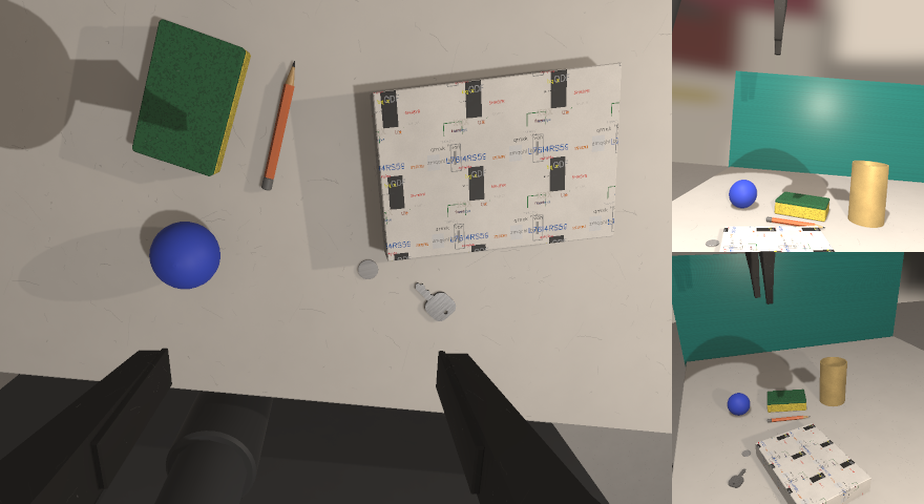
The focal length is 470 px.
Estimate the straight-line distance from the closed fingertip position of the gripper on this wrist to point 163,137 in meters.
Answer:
0.301

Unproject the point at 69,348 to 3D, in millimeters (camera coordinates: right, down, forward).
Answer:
(-255, 92, 448)

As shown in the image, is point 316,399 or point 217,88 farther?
point 316,399

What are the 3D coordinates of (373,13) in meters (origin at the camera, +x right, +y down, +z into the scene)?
(0.029, -0.187, 0.368)

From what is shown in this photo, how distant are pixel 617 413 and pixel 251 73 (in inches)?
18.58

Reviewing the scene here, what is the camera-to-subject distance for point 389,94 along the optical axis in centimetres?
35.4

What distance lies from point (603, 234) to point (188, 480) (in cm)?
40.6

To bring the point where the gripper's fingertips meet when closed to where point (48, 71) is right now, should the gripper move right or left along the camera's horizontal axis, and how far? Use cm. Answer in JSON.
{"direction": "left", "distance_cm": 22.5}

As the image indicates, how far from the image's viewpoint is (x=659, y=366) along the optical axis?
1.486ft

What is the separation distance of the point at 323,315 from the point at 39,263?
263 mm

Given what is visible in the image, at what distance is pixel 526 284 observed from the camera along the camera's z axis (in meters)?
0.430

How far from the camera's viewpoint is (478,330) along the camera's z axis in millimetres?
443

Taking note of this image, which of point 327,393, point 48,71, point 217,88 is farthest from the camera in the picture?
point 327,393

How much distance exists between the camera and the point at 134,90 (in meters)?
0.384

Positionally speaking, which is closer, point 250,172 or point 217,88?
point 217,88

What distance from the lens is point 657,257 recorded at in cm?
42.3

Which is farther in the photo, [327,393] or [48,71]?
[327,393]

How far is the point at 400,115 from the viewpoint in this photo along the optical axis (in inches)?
14.12

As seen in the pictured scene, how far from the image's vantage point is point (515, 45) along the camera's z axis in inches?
14.75

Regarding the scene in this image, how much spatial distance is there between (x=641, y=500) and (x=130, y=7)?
5.989 feet

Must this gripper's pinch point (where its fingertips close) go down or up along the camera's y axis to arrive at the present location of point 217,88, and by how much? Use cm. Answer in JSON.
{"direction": "up", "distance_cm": 15.5}

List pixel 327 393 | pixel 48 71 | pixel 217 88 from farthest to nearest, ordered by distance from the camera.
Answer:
pixel 327 393 → pixel 48 71 → pixel 217 88

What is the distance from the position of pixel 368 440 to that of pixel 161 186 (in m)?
0.587

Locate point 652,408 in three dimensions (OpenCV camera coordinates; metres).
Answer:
(0.315, 0.155, 0.466)

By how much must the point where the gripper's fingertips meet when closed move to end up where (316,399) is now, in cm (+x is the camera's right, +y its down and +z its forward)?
(-1.1, 11.6, 34.2)

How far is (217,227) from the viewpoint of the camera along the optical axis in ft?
1.362

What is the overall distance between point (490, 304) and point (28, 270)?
0.426 meters
